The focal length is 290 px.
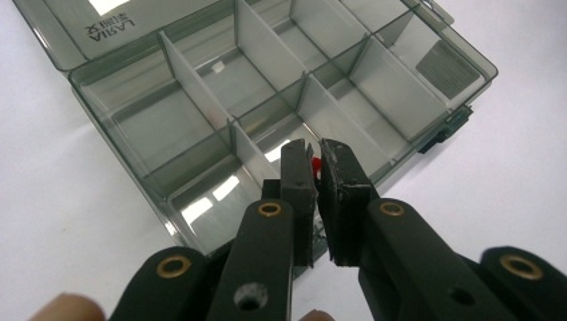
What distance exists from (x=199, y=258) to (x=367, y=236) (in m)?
0.042

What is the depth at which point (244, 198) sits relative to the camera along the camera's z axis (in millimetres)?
165

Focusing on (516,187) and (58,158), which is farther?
(516,187)

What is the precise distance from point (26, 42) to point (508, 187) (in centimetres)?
32.6

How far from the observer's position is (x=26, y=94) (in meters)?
0.169

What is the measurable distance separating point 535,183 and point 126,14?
303 millimetres

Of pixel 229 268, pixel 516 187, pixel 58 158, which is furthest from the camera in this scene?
pixel 516 187

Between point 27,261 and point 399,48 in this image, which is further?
point 399,48

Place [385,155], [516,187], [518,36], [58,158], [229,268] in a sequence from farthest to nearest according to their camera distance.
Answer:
[518,36]
[516,187]
[58,158]
[385,155]
[229,268]

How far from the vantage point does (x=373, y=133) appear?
0.191 metres

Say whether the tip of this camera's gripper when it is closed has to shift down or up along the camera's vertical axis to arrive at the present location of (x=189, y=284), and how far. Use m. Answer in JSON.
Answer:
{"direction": "down", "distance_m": 0.017}

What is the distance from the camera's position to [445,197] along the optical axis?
18.4 centimetres

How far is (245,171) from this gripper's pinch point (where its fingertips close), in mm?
66

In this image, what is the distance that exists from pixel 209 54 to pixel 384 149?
0.132 meters

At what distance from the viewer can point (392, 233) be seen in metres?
0.064

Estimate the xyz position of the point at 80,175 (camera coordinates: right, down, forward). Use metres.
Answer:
(-0.111, 0.009, 0.158)

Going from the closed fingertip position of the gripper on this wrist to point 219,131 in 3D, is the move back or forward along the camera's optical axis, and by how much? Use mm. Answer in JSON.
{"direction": "forward", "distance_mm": 21}

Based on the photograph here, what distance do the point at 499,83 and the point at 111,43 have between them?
0.900 ft

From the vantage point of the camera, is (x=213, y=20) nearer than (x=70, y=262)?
No

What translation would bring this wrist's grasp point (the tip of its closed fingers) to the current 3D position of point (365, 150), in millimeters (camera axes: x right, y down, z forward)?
(32, -11, 37)

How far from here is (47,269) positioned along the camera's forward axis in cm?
14.1

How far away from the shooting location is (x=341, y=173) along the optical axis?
0.082 m

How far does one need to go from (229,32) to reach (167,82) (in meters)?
0.056

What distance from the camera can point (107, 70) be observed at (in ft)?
0.481

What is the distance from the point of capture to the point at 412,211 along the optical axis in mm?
72

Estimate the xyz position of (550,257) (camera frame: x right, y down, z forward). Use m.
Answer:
(0.168, 0.061, 0.180)

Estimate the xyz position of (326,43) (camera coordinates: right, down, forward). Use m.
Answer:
(0.031, -0.080, 0.198)
